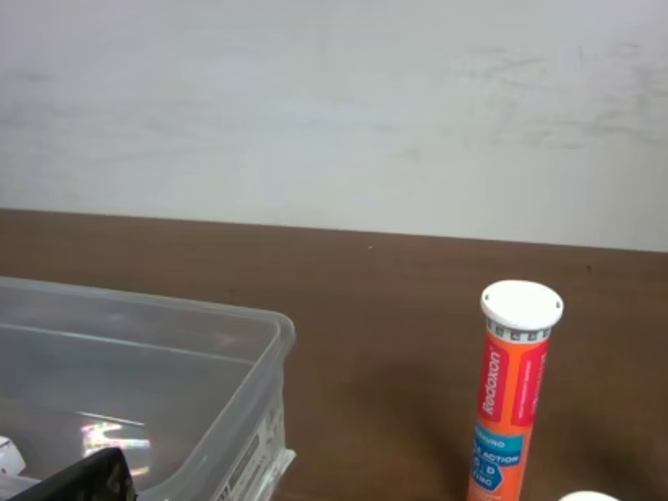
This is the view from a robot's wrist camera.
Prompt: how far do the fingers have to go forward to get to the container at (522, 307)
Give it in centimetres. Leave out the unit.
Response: 12.4

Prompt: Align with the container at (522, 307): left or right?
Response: right

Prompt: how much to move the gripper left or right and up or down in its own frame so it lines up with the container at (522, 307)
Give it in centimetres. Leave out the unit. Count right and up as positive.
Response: [5.6, -2.9]

